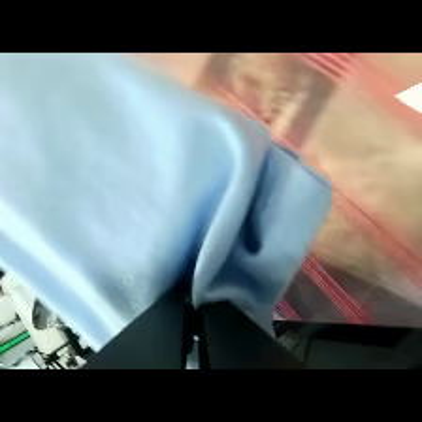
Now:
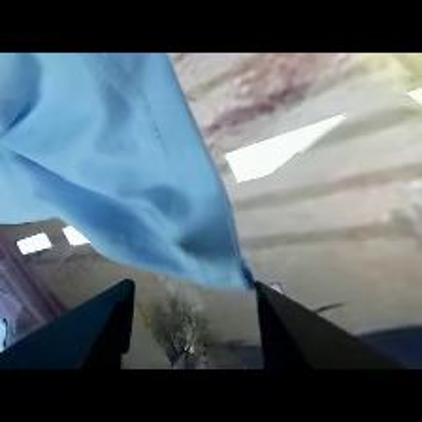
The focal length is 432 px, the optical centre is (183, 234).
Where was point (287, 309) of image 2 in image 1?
on the gripper
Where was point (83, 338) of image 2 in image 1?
on the gripper
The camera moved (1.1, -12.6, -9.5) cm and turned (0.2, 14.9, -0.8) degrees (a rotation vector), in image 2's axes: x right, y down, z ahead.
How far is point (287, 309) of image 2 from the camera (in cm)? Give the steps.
In image 1: it moves with the camera, so can't triangulate
Depth by eye ≈ 16.6 cm
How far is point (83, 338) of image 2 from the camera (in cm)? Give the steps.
In image 1: it moves with the camera, so can't triangulate
Depth by eye ≈ 15.1 cm
